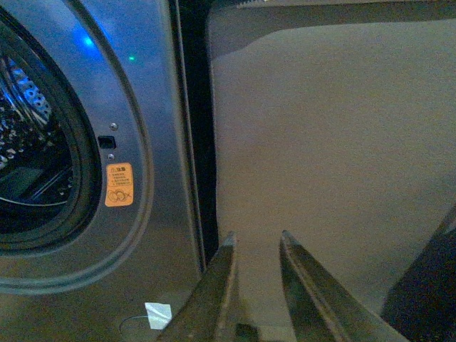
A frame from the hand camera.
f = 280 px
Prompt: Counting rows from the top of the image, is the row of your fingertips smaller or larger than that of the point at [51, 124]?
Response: Larger.

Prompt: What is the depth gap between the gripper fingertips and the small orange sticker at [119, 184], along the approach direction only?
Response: 21.7cm.

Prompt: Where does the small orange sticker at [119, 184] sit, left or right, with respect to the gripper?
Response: Left.

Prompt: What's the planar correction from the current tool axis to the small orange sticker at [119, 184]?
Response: Left by 14.2cm; down by 11.5cm.

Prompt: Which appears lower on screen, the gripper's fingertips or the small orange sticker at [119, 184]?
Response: The gripper's fingertips.

